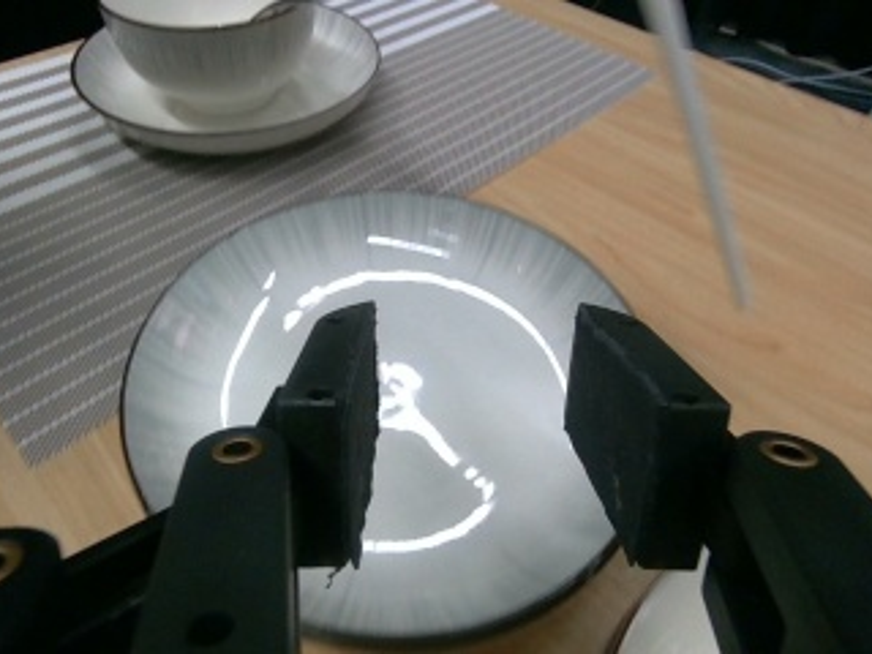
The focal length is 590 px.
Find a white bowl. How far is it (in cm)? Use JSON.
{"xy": [213, 61], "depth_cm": 29.9}
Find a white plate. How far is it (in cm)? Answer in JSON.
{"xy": [671, 628], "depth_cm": 11.6}
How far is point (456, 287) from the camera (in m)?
0.257
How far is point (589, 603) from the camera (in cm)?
18.9
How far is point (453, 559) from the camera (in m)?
0.186
